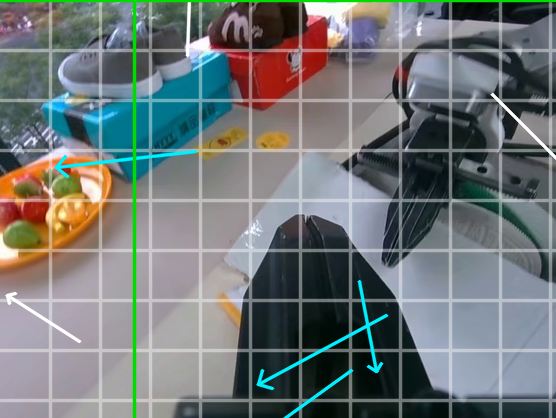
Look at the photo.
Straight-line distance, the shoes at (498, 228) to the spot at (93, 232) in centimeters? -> ~38.7 centimetres
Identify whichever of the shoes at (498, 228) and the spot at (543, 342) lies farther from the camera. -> The shoes at (498, 228)
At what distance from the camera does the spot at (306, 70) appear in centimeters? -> ~56.5 centimetres
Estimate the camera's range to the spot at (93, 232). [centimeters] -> ~37.3 centimetres
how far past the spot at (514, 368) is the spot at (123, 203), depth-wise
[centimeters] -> ~21.0 centimetres
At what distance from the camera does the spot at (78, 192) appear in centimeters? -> ~41.6 centimetres
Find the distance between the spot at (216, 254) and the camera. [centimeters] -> ~32.1 centimetres
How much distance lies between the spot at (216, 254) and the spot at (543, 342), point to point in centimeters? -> ~25.0 centimetres
